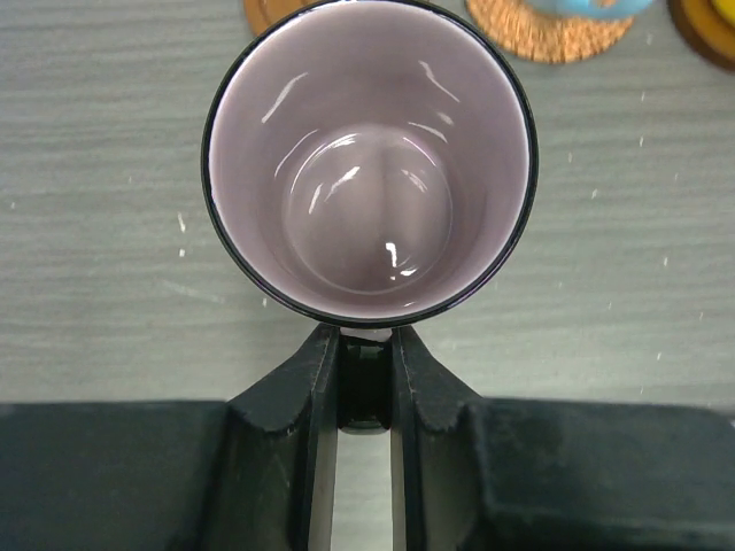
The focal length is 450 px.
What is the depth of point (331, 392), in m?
0.095
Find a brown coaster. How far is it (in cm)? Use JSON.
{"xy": [540, 37], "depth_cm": 25.9}
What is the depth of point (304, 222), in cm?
15.4
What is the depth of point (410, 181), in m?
0.155
